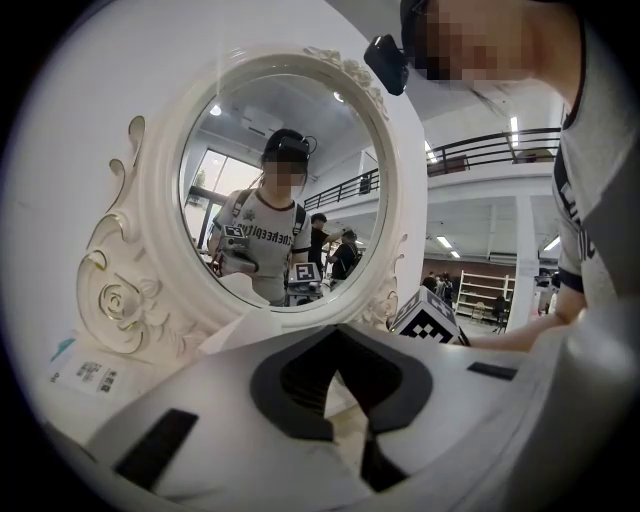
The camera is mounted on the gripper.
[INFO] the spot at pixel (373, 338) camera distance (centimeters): 8.1
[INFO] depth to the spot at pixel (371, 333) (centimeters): 8.8
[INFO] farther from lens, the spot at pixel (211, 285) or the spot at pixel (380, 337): spot at pixel (211, 285)
